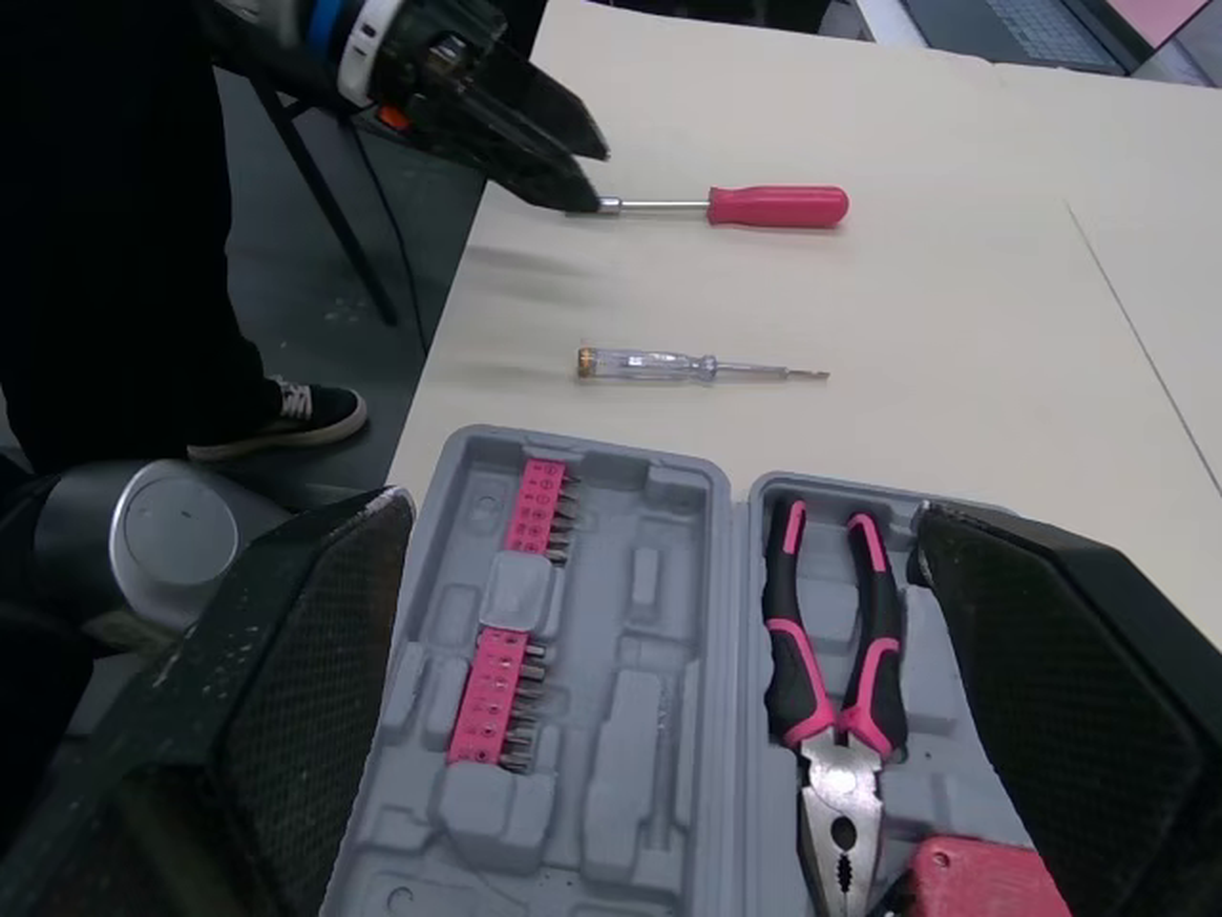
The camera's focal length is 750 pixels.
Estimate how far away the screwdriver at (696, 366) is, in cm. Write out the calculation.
Real size ~ 12.1 cm
Edge pixels: (577, 362), (821, 371)
Size in pixels = sqrt((821 - 577)**2 + (371 - 362)**2) = 244 px
Depth = focal length * real size / size in pixels = 750 * 12.1 / 244 = 37.2 cm
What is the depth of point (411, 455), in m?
0.328
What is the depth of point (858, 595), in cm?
28.7
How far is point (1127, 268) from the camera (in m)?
0.444
